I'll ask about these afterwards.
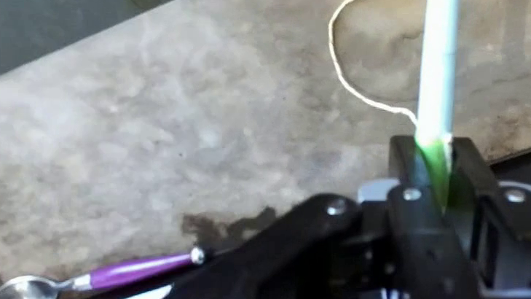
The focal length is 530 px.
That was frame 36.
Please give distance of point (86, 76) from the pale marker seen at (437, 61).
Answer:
Approx. 230 millimetres.
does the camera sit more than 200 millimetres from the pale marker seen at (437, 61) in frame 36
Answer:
No.
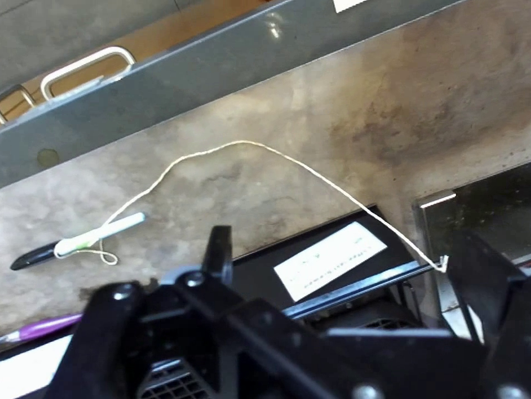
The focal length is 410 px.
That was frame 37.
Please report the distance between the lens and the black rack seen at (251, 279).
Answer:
Approx. 396 millimetres.
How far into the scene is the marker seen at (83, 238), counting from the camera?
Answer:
Approx. 393 millimetres.
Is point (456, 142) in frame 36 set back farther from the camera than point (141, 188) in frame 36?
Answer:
No.
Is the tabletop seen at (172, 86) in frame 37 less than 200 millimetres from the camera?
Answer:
No.
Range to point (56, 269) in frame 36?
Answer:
Approx. 401 millimetres.
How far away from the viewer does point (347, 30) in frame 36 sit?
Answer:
Approx. 285 millimetres.
